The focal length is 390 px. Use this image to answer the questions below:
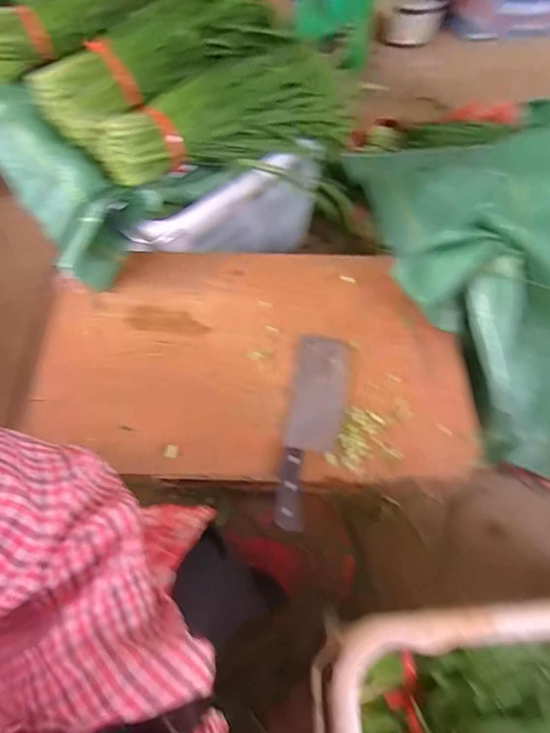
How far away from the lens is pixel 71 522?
27.3 centimetres

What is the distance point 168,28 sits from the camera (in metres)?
0.562

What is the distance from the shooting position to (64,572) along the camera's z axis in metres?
0.263

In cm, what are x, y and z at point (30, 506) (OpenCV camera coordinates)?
(-14.4, 8.3, 23.0)

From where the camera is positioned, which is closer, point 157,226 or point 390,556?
point 157,226

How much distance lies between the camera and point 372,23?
1.290 metres

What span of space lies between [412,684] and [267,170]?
757 mm

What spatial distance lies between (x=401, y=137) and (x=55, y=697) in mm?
1291

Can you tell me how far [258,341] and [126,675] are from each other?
0.419 metres

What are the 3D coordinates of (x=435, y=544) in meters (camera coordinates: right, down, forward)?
(0.296, 0.327, 0.718)

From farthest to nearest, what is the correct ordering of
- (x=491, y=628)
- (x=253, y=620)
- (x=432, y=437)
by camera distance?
(x=253, y=620)
(x=432, y=437)
(x=491, y=628)

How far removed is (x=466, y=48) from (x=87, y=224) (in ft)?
5.607

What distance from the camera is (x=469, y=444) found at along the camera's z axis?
0.533m

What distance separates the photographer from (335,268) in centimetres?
64.0

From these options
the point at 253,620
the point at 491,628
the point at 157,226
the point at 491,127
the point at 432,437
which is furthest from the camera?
the point at 491,127

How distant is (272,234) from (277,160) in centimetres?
16.1

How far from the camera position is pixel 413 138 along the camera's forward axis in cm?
109.1

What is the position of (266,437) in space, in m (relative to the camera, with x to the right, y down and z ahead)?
(-0.011, 0.095, 0.519)

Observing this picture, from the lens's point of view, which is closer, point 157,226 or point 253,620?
point 157,226

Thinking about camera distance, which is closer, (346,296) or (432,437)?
(432,437)

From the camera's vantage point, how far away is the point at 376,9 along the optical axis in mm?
1251

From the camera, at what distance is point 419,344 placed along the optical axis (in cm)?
60.8

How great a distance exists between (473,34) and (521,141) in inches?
30.33
